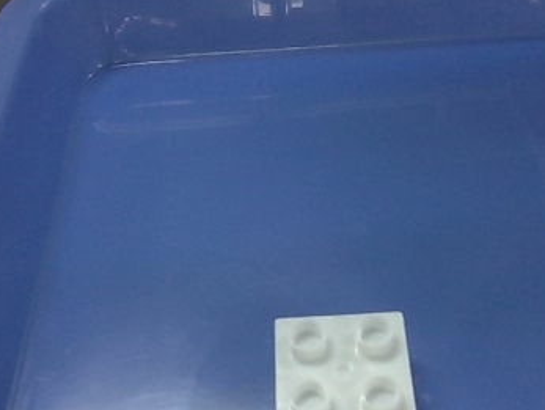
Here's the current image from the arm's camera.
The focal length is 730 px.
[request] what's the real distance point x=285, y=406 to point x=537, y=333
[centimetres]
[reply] 7.6
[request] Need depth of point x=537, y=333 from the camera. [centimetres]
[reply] 19.4
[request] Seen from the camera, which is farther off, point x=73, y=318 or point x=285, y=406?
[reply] point x=73, y=318
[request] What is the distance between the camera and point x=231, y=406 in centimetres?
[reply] 18.7
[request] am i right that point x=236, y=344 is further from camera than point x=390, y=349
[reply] Yes.
